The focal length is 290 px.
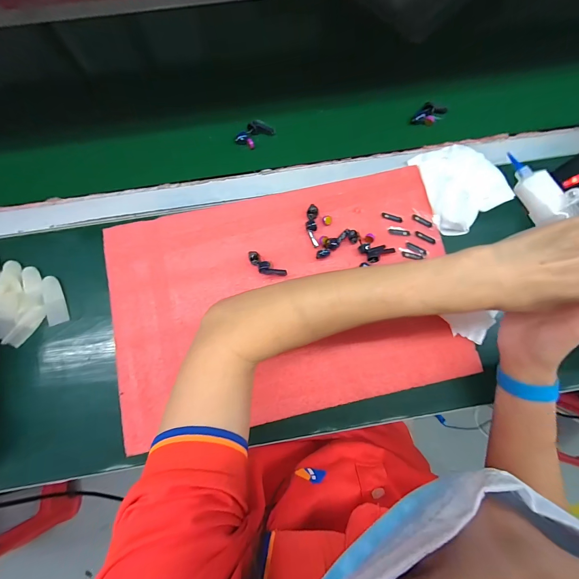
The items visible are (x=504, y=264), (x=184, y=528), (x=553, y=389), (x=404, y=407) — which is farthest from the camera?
(x=404, y=407)

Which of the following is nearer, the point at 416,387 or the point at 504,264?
the point at 504,264

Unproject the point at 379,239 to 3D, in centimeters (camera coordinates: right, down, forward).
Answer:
(11.1, -6.2, 36.0)

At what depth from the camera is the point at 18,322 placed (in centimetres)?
34.8

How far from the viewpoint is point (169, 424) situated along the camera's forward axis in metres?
0.200

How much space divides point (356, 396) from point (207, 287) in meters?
0.216

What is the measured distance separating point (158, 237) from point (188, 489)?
0.936 feet

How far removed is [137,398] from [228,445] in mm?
198

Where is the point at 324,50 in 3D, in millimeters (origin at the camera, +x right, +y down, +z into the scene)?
(89, -604, 737)

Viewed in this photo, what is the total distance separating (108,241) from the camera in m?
0.363

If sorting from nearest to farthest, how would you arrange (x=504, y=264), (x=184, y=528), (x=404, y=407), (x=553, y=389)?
(x=184, y=528) < (x=504, y=264) < (x=553, y=389) < (x=404, y=407)

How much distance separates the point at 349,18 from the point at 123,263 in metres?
0.763

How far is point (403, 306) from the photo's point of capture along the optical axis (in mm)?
215

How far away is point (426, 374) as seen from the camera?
0.335m

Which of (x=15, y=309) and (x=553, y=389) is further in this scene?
(x=15, y=309)

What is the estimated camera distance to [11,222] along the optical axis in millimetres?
374

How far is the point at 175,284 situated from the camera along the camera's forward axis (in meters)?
0.353

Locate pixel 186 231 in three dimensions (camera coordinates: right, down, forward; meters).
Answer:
(-0.129, -0.072, 0.364)

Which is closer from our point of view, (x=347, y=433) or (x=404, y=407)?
(x=404, y=407)

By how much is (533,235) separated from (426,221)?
6.28 inches

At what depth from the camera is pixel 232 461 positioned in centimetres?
18.7

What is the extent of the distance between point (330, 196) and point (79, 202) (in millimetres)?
328

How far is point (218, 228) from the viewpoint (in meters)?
0.364
